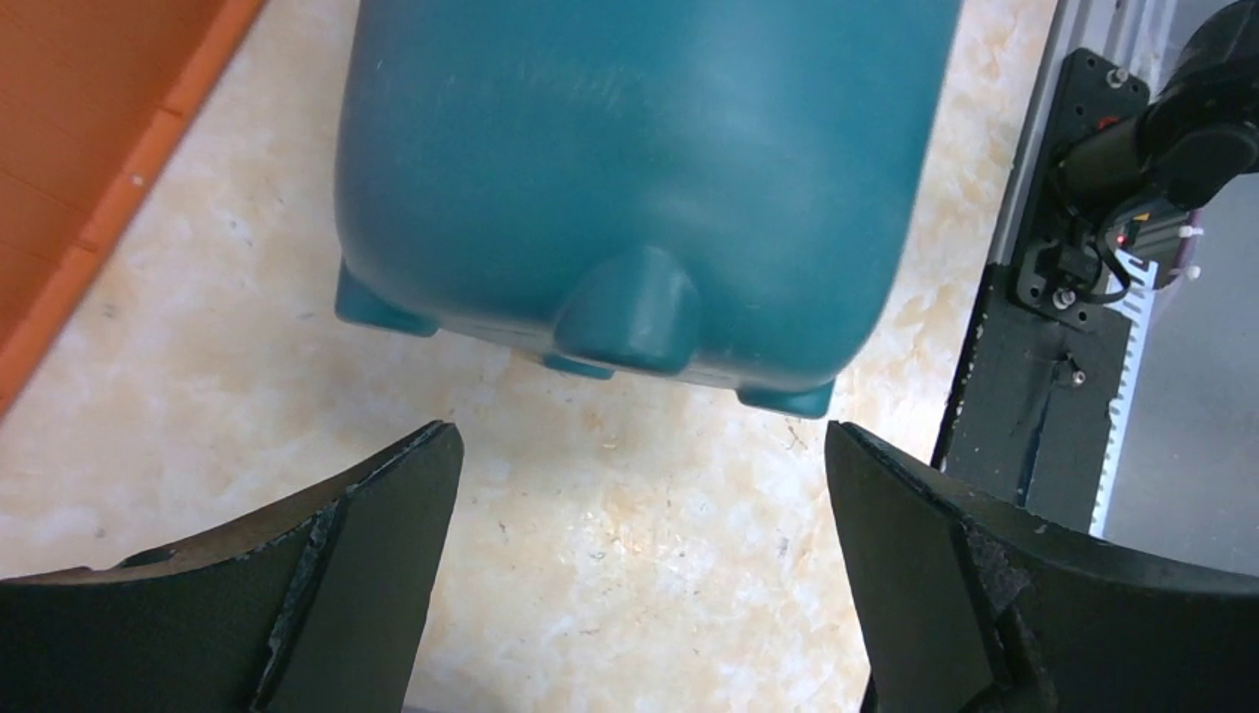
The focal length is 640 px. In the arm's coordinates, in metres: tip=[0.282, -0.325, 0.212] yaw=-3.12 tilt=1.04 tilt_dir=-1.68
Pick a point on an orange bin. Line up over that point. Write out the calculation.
Orange bin: pixel (112, 63)
Spot straight below the gripper: (558, 449)
Error right in the picture ≈ -0.201 m
Error up in the picture ≈ 0.163 m
Picture right, in the arm's axes = (cos(yaw), sin(yaw)) = (cos(-3.12), sin(-3.12)) = (-1.000, -0.022)
Picture up, in the arm's axes = (-sin(yaw), cos(yaw)) = (0.022, -1.000)
Move = error right × picture right + error up × picture up = -0.201 × (-1.000, -0.022) + 0.163 × (0.022, -1.000) = (0.205, -0.159) m
Goal = tip + move = (0.282, -0.325) + (0.205, -0.159) = (0.487, -0.484) m
Distance to move = √(0.205² + (-0.159)²) = 0.259 m
Already lined up (within 0.02 m)? 0.259 ≥ 0.02, so no
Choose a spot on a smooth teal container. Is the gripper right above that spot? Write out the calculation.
Smooth teal container: pixel (627, 164)
Spot straight below the gripper: (558, 449)
Error right in the picture ≈ -0.005 m (measured in the arm's xy plane; from this camera angle, the point appears right of the landing spot)
Error up in the picture ≈ 0.063 m
Picture right, in the arm's axes = (cos(yaw), sin(yaw)) = (cos(-3.12), sin(-3.12)) = (-1.000, -0.022)
Picture up, in the arm's axes = (-sin(yaw), cos(yaw)) = (0.022, -1.000)
Move = error right × picture right + error up × picture up = -0.005 × (-1.000, -0.022) + 0.063 × (0.022, -1.000) = (0.006, -0.063) m
Goal = tip + move = (0.282, -0.325) + (0.006, -0.063) = (0.288, -0.388) m
Distance to move = √(0.006² + (-0.063)²) = 0.063 m
Lined up (within 0.02 m)? 0.063 ≥ 0.02, so no
